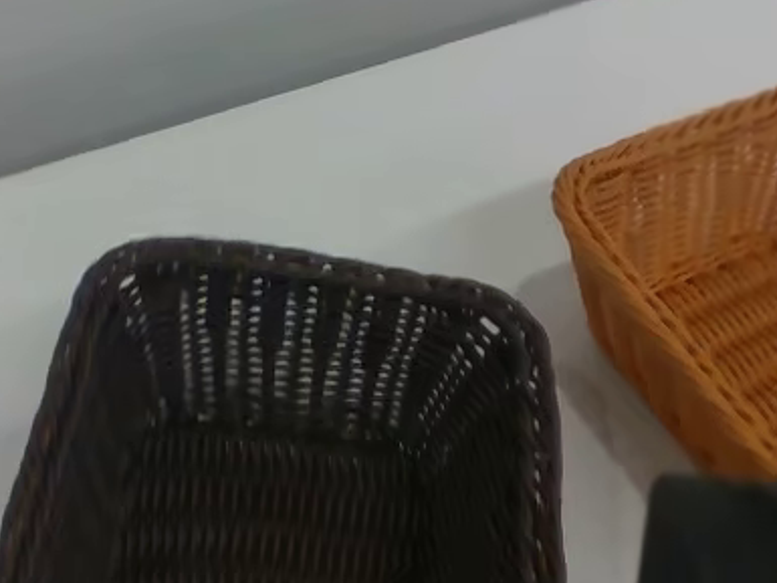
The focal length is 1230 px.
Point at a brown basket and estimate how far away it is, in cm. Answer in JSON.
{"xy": [279, 543], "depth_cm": 55.8}
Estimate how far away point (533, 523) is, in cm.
47.2
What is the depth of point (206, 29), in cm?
80.4
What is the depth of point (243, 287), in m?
0.552
